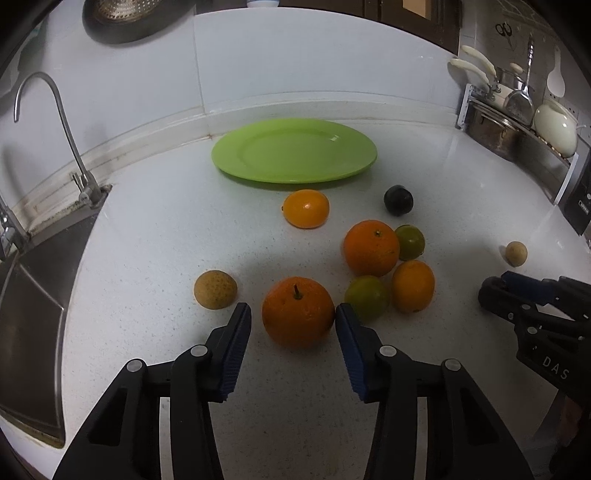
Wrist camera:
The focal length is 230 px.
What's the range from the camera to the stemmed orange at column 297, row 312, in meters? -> 0.103
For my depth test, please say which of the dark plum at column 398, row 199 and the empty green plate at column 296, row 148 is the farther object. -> empty green plate
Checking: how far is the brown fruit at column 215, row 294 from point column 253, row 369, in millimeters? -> 50
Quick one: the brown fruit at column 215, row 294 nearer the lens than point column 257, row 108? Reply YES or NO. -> YES.
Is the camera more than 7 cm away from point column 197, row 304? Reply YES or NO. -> YES.
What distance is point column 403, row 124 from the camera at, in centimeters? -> 42.6
